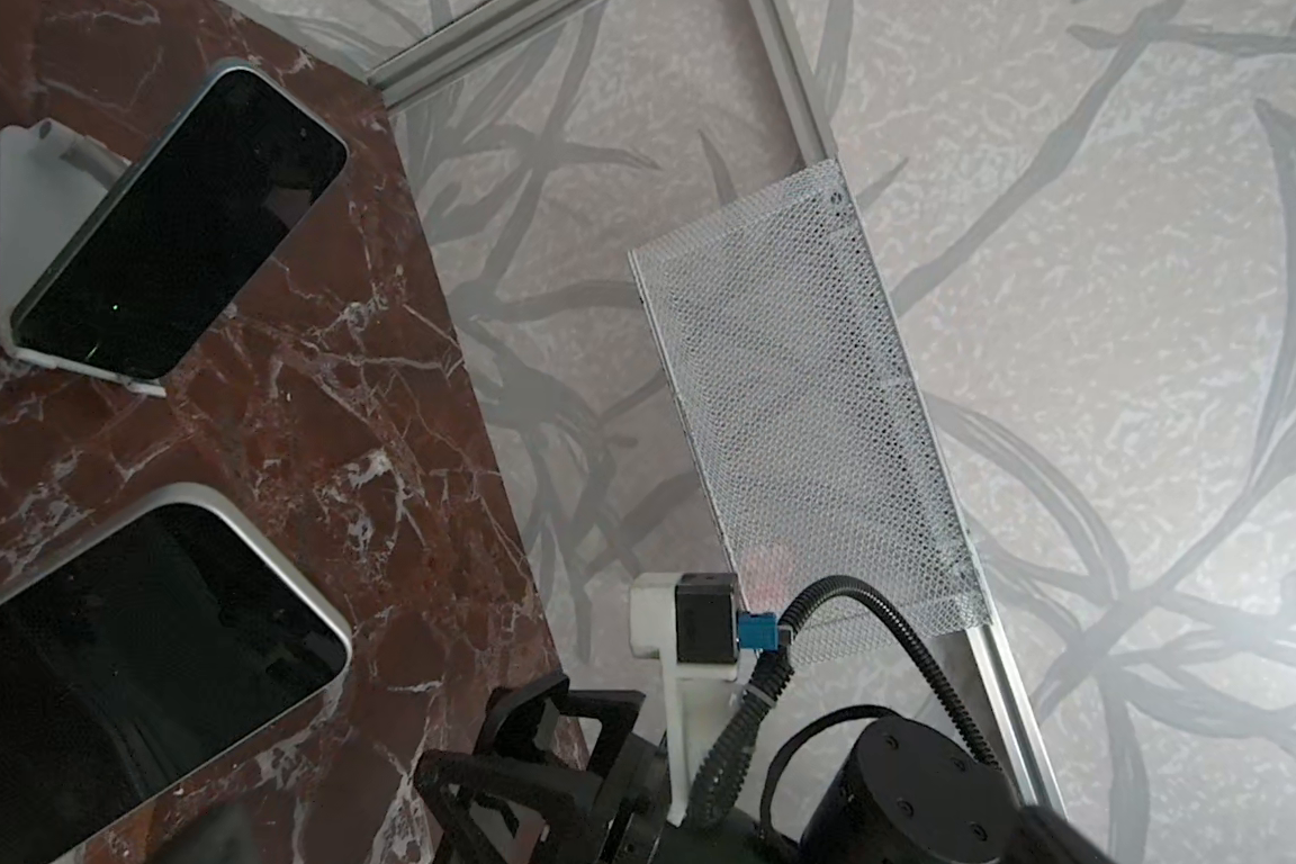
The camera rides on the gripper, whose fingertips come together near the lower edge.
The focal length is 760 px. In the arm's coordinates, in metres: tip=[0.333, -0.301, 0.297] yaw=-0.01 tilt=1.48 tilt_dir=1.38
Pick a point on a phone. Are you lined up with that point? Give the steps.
Phone: at (192, 219)
Going straight down, the gripper lands: left of the image
Offset right in the image ≈ -0.044 m, ignoring height (the point only appears right of the landing spot because of the viewpoint)
Offset up in the image ≈ 0.266 m
Image right, in the arm's axes = (cos(yaw), sin(yaw)) = (cos(-0.01), sin(-0.01)) = (1.000, -0.010)
Image up, in the arm's axes = (-sin(yaw), cos(yaw)) = (0.010, 1.000)
Move = offset right * image right + offset up * image up = -0.044 * (1.000, -0.010) + 0.266 * (0.010, 1.000) = (-0.041, 0.266) m
Target = tip + move = (0.333, -0.301) + (-0.041, 0.266) = (0.292, -0.035) m
Length of the move = sqrt((-0.041)^2 + 0.266^2) = 0.269 m
Lined up (within 0.02 m)? 0.269 >= 0.02, so no
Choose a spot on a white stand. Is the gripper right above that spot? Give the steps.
White stand: at (57, 173)
Going straight down, the gripper lands: left of the image
Offset right in the image ≈ -0.082 m, ignoring height (the point only appears right of the landing spot because of the viewpoint)
Offset up in the image ≈ 0.317 m
Image right, in the arm's axes = (cos(yaw), sin(yaw)) = (cos(-0.01), sin(-0.01)) = (1.000, -0.010)
Image up, in the arm's axes = (-sin(yaw), cos(yaw)) = (0.010, 1.000)
Move = offset right * image right + offset up * image up = -0.082 * (1.000, -0.010) + 0.317 * (0.010, 1.000) = (-0.079, 0.318) m
Target = tip + move = (0.333, -0.301) + (-0.079, 0.318) = (0.254, 0.017) m
Length of the move = sqrt((-0.079)^2 + 0.318^2) = 0.328 m
Lined up (within 0.02 m)? 0.328 >= 0.02, so no
